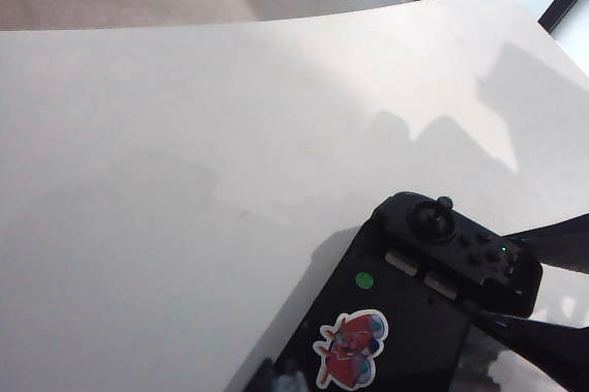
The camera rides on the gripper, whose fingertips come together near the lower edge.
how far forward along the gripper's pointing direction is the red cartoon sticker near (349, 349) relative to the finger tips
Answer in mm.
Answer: 104 millimetres
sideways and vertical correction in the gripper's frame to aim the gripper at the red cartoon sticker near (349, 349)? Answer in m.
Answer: right: 0.022 metres; down: 0.106 metres
